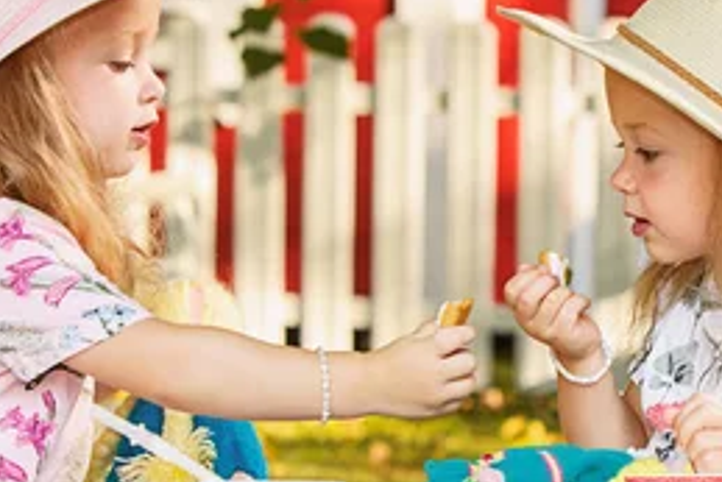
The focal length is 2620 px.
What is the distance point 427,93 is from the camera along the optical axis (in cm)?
875

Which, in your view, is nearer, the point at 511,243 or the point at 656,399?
the point at 656,399

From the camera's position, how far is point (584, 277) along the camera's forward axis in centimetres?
882

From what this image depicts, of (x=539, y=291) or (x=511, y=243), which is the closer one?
(x=539, y=291)

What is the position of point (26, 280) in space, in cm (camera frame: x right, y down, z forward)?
(-49, 6, 380)

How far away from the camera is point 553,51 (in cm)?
868

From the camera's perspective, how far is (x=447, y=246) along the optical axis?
879cm

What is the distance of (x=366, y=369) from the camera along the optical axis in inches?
143

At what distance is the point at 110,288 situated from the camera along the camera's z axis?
12.6 feet

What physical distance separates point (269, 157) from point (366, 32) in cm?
140

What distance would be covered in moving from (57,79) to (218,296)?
24.9 inches

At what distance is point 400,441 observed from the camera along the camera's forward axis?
24.9 feet

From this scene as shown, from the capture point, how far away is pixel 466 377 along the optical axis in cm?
359

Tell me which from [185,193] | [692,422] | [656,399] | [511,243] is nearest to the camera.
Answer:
[692,422]

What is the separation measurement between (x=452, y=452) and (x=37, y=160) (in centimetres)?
341

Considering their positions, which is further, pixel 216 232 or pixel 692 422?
pixel 216 232

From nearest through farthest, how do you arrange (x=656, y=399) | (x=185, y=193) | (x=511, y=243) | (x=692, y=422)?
(x=692, y=422) < (x=656, y=399) < (x=185, y=193) < (x=511, y=243)

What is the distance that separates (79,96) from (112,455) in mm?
572

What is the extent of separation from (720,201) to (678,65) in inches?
8.7

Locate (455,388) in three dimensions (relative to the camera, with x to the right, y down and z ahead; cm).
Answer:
(13, 20, 358)

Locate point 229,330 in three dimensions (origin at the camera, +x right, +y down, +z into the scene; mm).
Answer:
(-194, 132, 3885)

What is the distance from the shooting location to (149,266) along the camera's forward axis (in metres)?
4.23

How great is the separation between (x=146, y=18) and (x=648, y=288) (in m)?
0.95
